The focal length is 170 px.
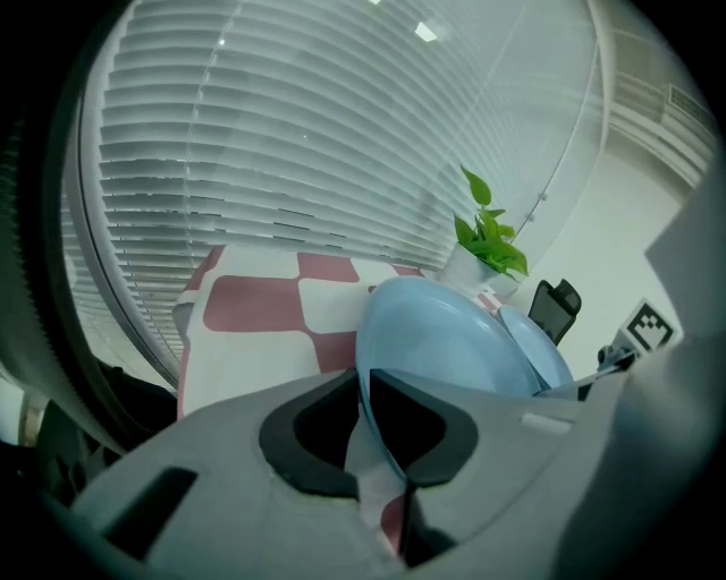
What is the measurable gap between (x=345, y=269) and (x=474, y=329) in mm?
206

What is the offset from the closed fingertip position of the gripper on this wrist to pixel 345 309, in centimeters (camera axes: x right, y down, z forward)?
(-2.8, -2.8, 7.9)

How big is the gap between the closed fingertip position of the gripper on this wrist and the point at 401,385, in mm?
31

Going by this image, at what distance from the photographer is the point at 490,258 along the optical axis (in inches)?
9.93

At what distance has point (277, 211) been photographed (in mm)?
218

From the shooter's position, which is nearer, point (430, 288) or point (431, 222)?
point (430, 288)

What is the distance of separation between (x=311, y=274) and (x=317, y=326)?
0.268ft

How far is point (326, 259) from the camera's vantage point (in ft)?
0.842

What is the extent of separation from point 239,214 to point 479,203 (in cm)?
39.1

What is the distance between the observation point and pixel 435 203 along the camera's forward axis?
319 millimetres

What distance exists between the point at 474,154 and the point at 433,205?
0.146 m

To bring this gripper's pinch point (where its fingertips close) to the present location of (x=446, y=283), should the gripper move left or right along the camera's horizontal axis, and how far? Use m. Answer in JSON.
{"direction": "right", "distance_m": 0.156}

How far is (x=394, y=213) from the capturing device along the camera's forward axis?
0.985ft

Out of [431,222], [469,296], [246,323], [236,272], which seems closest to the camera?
[246,323]

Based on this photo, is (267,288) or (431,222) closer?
(267,288)

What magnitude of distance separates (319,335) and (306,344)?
0.050 feet

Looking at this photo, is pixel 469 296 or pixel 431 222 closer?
pixel 469 296

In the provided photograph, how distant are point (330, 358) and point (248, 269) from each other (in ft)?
0.444

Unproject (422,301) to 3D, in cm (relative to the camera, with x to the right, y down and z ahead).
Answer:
(7.0, 1.8, 19.4)

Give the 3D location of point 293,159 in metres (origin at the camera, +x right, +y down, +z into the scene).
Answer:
(-0.089, -0.164, 0.180)

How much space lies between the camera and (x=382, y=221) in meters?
0.303

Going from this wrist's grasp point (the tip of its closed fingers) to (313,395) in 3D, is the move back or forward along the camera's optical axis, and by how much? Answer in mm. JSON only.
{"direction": "back", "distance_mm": 39}

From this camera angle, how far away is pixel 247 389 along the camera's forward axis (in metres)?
0.090

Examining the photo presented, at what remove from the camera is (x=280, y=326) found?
13.8 centimetres

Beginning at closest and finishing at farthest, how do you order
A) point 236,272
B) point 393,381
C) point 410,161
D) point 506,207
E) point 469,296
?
point 393,381 → point 236,272 → point 410,161 → point 469,296 → point 506,207

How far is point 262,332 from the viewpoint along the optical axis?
0.414 ft

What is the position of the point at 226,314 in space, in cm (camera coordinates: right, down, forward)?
(-11.6, 2.3, 12.1)
